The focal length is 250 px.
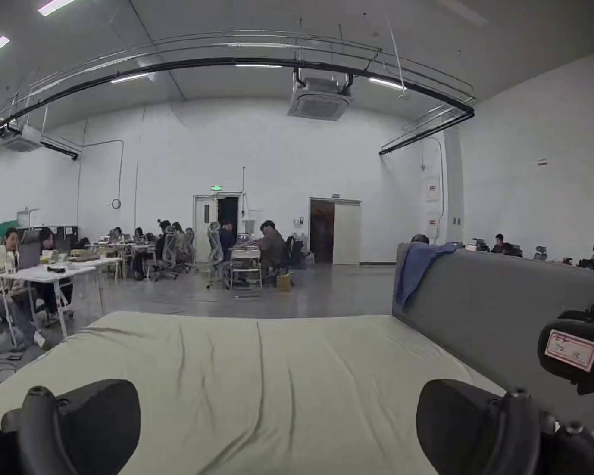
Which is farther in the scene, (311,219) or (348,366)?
(311,219)

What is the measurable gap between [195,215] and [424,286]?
22.843 feet

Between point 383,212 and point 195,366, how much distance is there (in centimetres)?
795.5

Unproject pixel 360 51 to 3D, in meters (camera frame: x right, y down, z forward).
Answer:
(1.445, -4.084, 4.321)

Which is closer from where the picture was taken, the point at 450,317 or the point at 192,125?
the point at 450,317

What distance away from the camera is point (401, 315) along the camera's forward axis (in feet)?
4.83

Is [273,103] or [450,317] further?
[273,103]

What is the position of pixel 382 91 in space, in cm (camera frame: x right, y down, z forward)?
(259.3, -437.6, 630.5)

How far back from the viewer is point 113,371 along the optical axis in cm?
68.7

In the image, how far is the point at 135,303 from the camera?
3005 mm

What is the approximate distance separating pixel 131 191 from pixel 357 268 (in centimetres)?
751.2

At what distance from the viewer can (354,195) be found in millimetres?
7779

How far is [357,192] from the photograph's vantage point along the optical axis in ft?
25.55

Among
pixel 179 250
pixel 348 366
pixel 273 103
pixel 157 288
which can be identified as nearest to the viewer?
pixel 348 366

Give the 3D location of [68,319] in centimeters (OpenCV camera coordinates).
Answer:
(-273.5, 92.3, 196.6)

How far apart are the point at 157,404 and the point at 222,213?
6938mm

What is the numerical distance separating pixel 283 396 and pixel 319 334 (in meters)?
0.58

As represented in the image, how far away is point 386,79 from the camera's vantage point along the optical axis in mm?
3577

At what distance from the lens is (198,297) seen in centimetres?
357.4

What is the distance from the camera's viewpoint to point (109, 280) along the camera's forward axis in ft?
13.90

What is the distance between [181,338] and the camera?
1091 mm

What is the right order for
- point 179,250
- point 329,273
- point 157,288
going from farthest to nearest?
point 329,273
point 179,250
point 157,288

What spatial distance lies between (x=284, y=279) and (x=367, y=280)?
2221 millimetres
